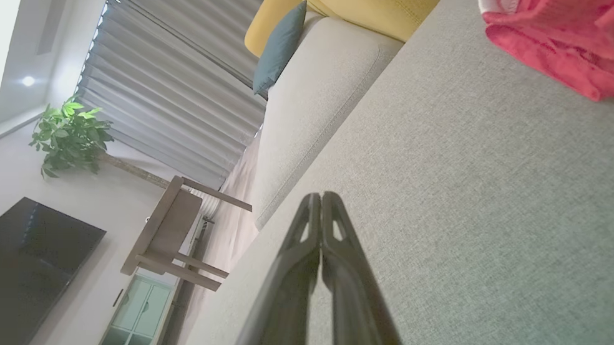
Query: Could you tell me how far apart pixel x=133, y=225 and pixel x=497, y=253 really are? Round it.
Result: Roughly 352 centimeters.
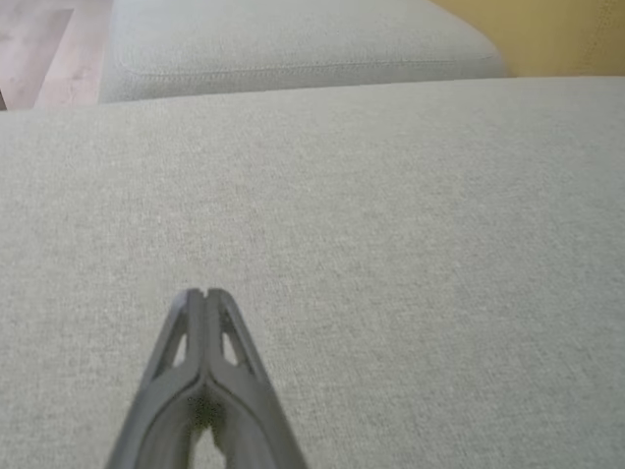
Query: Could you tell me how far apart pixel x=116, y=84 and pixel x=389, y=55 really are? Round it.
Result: Roughly 36 centimeters.
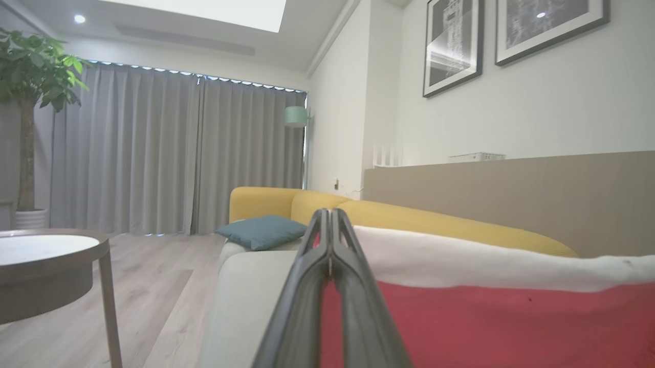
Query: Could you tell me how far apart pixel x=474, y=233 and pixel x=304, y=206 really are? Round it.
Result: Roughly 161 centimeters.
